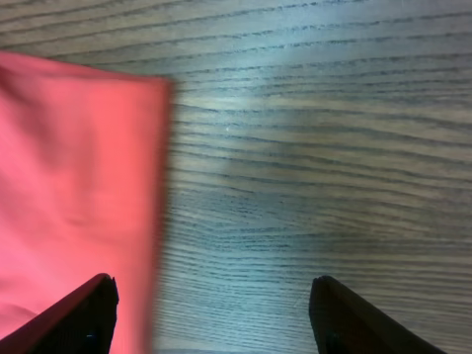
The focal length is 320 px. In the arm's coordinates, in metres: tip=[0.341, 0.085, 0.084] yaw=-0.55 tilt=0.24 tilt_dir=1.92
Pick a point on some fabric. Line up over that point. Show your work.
Fabric: at (32, 132)
Going straight down, the gripper lands at: (244, 192)
Offset right in the image ≈ -0.131 m
Offset up in the image ≈ 0.029 m
Image right, in the arm's axes = (cos(yaw), sin(yaw)) = (cos(-0.55), sin(-0.55)) = (0.853, -0.523)
Image up, in the arm's axes = (-sin(yaw), cos(yaw)) = (0.523, 0.853)
Move = offset right · image right + offset up · image up = -0.131 · (0.853, -0.523) + 0.029 · (0.523, 0.853) = (-0.097, 0.093) m
Target = tip + move = (0.341, 0.085) + (-0.097, 0.093) = (0.244, 0.178) m
Distance to move = √((-0.097)² + 0.093²) = 0.134 m
Lined up to begin with (within 0.02 m)? 0.134 ≥ 0.02, so no
